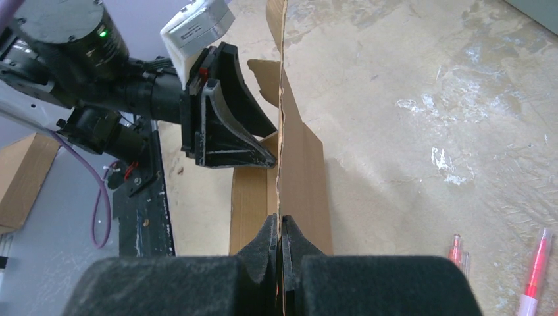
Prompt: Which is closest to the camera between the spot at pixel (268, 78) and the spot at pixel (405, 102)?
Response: The spot at pixel (268, 78).

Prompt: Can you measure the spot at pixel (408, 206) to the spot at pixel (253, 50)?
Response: About 406 mm.

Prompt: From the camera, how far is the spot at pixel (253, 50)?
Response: About 539 mm.

